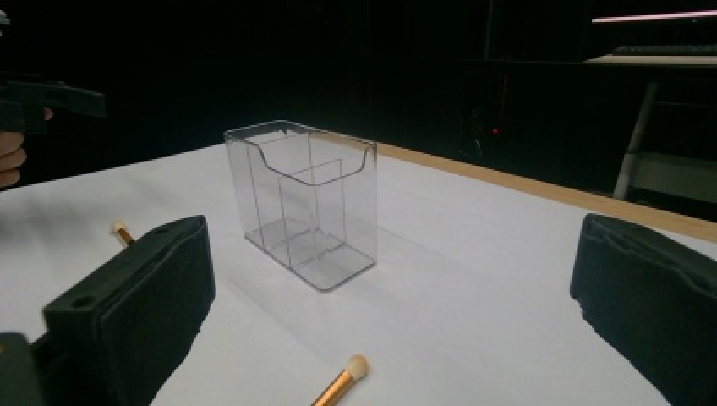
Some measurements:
far object point 333,252 vs point 85,318: point 333,252
point 284,153 observed depth (centimetres): 30.8
point 410,367 depth (centimetres): 20.9
depth of point 651,339 (centimetres): 6.9
